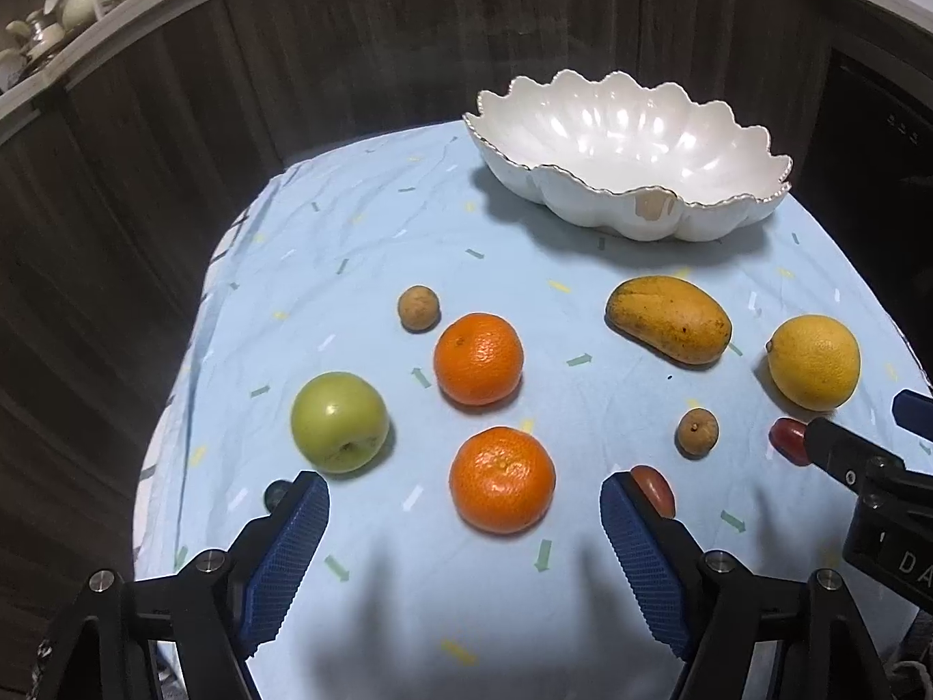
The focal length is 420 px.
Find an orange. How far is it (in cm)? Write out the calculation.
Position in the image: (500, 473)
Edge pixels: (478, 433), (526, 528)
Apparent size = √((526 - 478)² + (528 - 433)²) = 106 px
Real size ≈ 4.5 cm
Distance from the camera = focal length · real size / apparent size = 420 · 4.5 / 106 = 17.8 cm
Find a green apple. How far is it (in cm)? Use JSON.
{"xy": [337, 414], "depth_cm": 17.9}
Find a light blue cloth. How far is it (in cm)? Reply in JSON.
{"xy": [455, 661], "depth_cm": 14.4}
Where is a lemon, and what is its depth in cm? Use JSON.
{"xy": [811, 349], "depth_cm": 16.5}
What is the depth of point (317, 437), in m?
0.177
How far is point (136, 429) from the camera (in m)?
0.618
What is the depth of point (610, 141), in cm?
37.8
